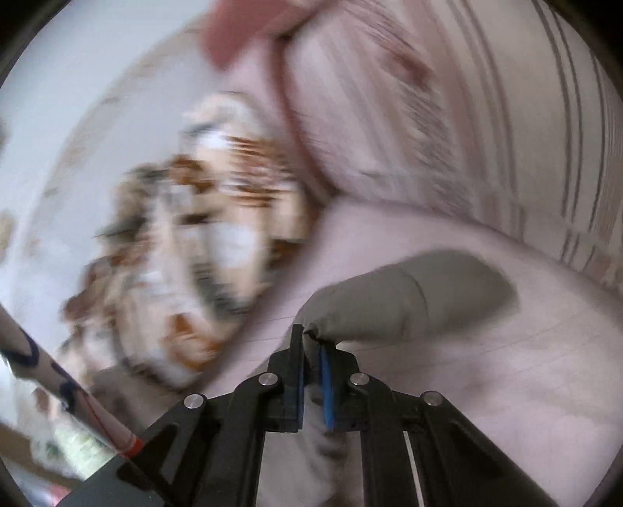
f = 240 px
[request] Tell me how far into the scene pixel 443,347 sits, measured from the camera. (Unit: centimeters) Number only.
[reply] 24.5
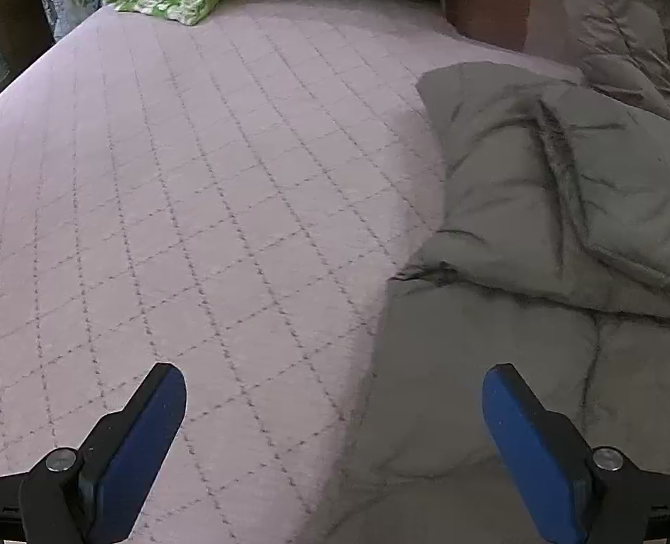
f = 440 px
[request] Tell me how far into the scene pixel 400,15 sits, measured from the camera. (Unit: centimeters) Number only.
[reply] 44.7
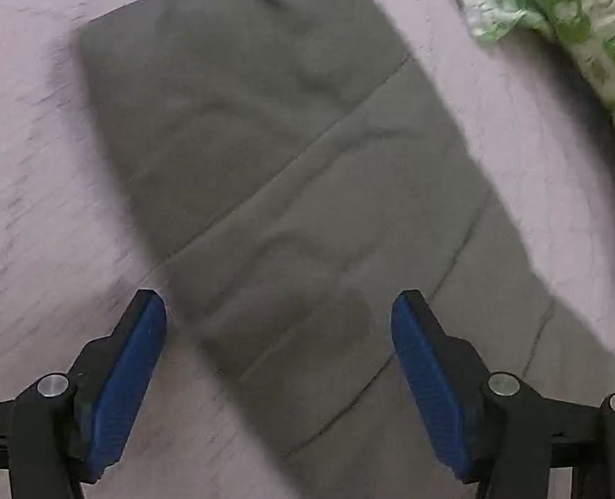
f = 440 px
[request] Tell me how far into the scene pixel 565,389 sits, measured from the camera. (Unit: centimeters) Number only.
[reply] 24.3
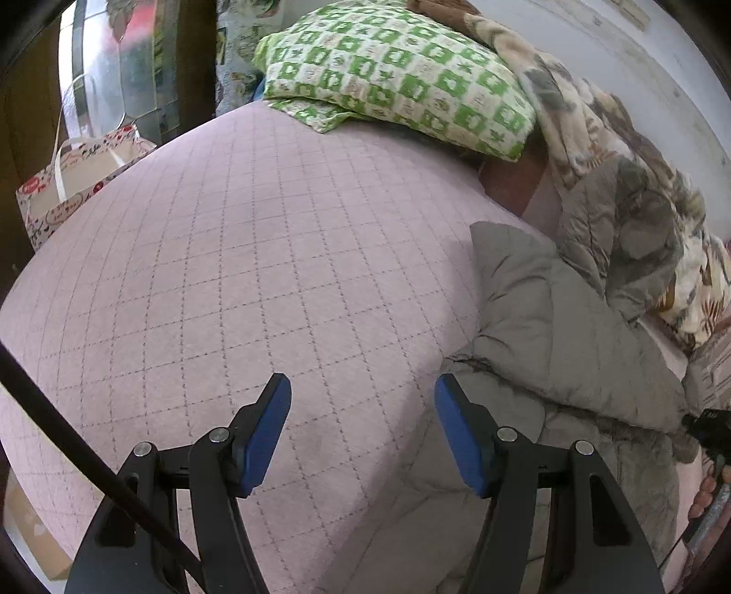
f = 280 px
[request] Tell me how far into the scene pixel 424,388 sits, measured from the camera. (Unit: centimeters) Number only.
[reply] 21.4
